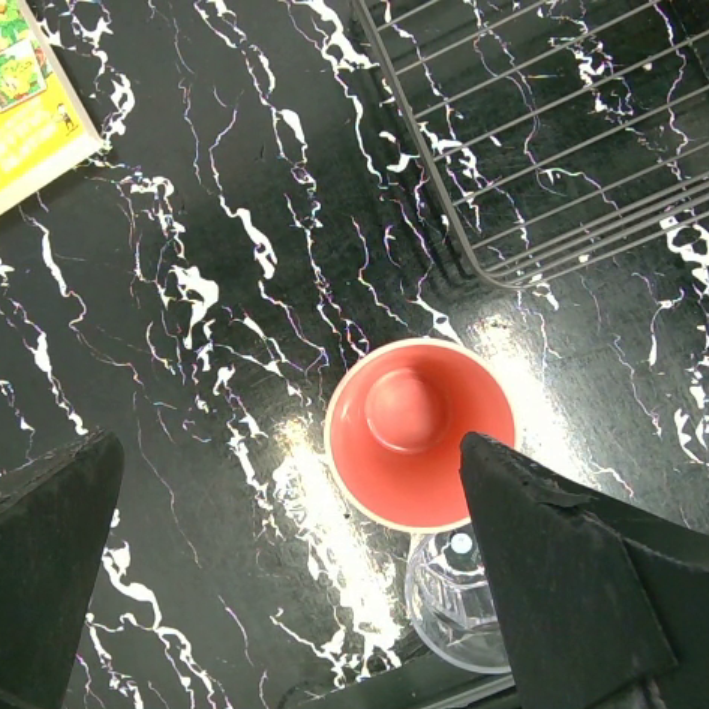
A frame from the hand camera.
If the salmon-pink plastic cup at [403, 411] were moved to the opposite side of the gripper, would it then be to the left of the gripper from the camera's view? yes
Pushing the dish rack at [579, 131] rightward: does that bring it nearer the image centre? no
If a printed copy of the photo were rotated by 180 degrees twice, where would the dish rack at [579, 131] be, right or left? right
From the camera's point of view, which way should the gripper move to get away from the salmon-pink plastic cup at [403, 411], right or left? left
